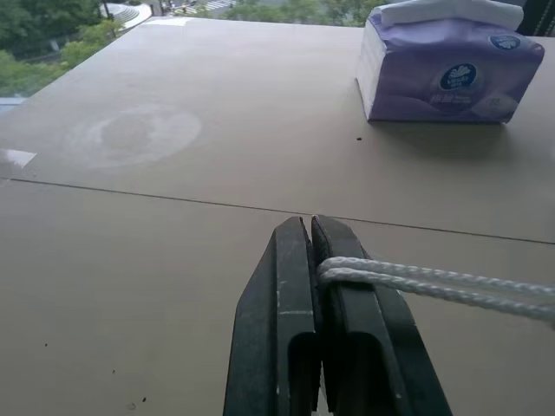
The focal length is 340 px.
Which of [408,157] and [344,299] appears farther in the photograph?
[408,157]

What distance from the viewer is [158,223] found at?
215mm

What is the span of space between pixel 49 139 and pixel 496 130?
0.396 m

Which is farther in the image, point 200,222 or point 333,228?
point 200,222

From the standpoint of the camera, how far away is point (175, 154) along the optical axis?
0.274 m

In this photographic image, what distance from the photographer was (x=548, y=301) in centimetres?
6.6

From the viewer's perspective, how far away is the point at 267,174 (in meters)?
0.250

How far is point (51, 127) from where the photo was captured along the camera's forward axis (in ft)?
1.028

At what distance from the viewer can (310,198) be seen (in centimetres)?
22.9

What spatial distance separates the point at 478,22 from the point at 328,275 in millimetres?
335

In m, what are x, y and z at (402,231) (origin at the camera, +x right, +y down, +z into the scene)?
(0.076, 0.014, 0.207)

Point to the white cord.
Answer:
(433, 282)

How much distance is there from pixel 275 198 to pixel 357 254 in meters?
0.161

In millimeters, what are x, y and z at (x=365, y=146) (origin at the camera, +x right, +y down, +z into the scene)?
(73, -52, 281)

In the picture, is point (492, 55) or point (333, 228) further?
point (492, 55)

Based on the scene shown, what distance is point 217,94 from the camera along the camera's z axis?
35.7 cm

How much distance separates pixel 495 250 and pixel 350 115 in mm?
175

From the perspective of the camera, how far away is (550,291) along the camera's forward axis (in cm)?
6.7
